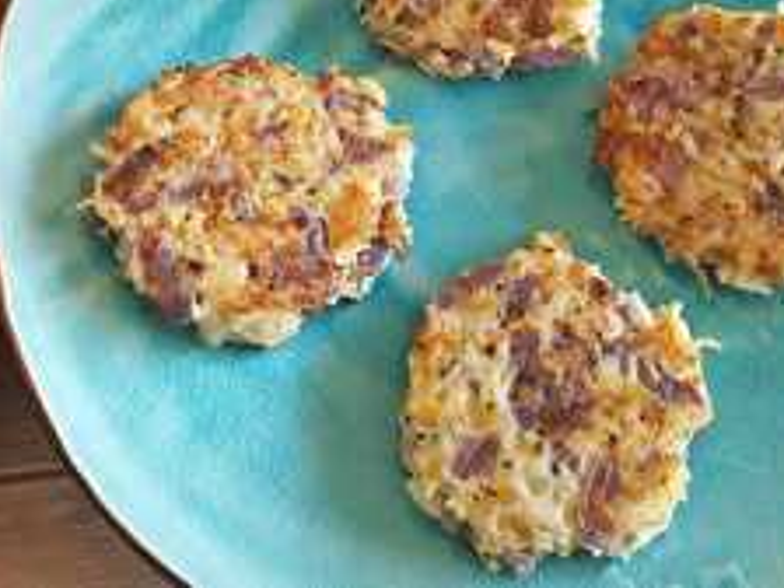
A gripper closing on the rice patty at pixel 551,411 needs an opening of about 8.3 cm.
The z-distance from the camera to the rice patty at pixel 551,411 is 79.8 cm.
